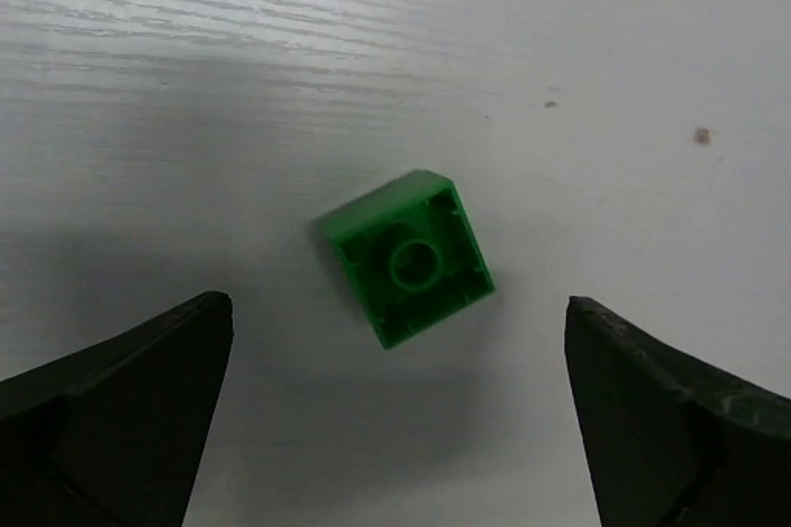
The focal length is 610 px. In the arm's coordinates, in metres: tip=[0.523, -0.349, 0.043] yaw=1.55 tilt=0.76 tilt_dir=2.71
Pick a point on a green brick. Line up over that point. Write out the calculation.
Green brick: at (410, 259)
Going straight down, the gripper lands at: (393, 305)
Offset right in the picture ≈ 0.005 m
Offset up in the picture ≈ 0.011 m
Picture right, in the arm's axes = (cos(yaw), sin(yaw)) = (cos(1.55), sin(1.55)) = (0.021, 1.000)
Picture up, in the arm's axes = (-sin(yaw), cos(yaw)) = (-1.000, 0.021)
Move = offset right × picture right + offset up × picture up = 0.005 × (0.021, 1.000) + 0.011 × (-1.000, 0.021) = (-0.011, 0.005) m
Goal = tip + move = (0.523, -0.349) + (-0.011, 0.005) = (0.512, -0.344) m
Length of the move = √((-0.011)² + 0.005²) = 0.012 m
Already lined up (within 0.02 m)? 0.012 < 0.02, so yes
